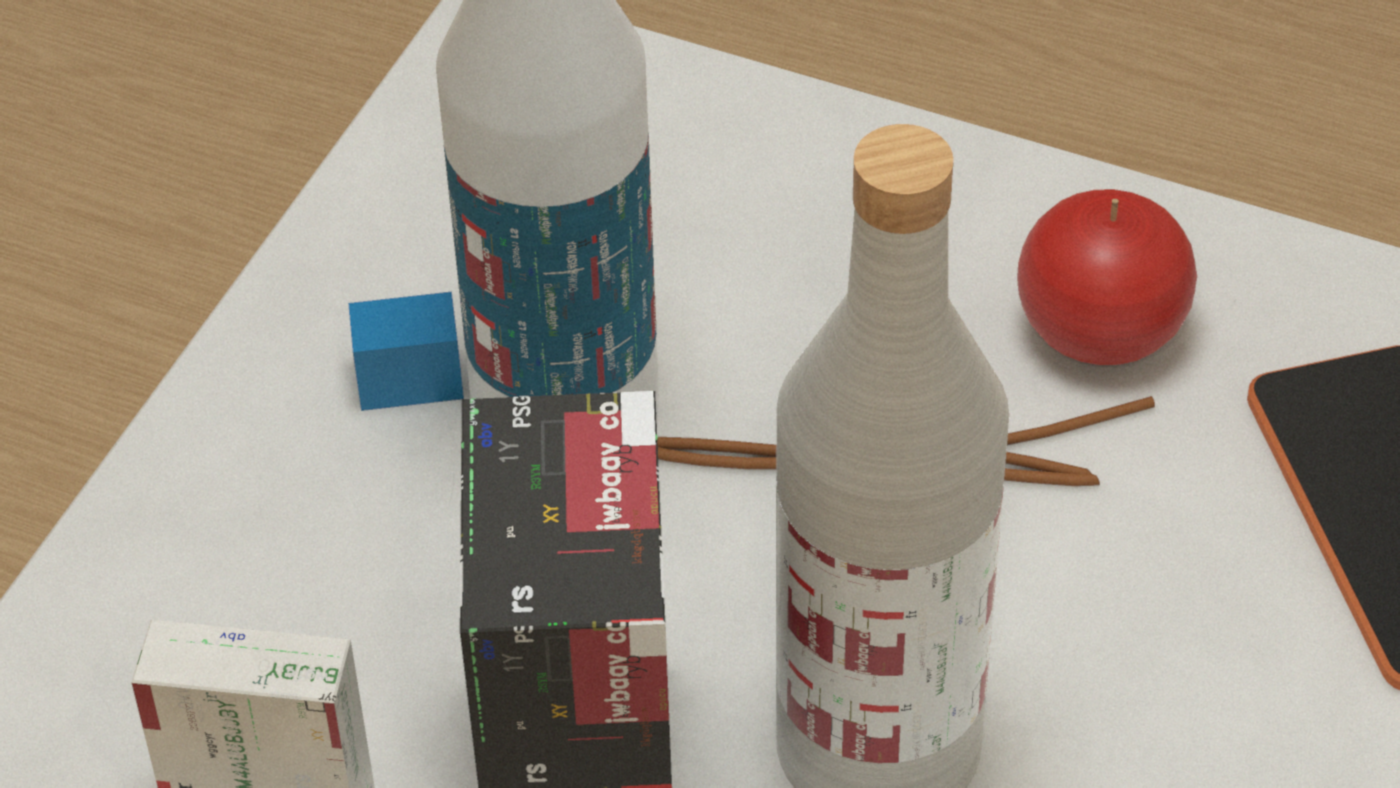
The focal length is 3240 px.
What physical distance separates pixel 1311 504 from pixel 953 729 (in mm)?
203

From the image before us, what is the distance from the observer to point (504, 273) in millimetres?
1204

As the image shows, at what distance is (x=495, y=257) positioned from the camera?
3.937 ft

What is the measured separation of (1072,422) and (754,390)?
0.13m

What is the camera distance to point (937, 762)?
1.15 metres

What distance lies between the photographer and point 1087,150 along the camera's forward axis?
2301 millimetres

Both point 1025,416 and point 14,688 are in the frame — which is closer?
point 14,688

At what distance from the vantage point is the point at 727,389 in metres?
1.31

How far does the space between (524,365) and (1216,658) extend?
285 millimetres

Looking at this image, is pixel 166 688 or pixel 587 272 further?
pixel 587 272

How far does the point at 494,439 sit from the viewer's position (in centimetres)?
108.9

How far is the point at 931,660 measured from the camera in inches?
43.35

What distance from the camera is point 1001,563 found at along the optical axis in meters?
1.25

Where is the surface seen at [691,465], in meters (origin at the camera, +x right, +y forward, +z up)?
(-0.003, 1.286, -0.028)

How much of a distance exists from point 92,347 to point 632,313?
1029 mm

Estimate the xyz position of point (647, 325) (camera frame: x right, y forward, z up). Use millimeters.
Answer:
(-20, 1255, 27)

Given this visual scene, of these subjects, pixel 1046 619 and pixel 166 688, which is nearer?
pixel 166 688
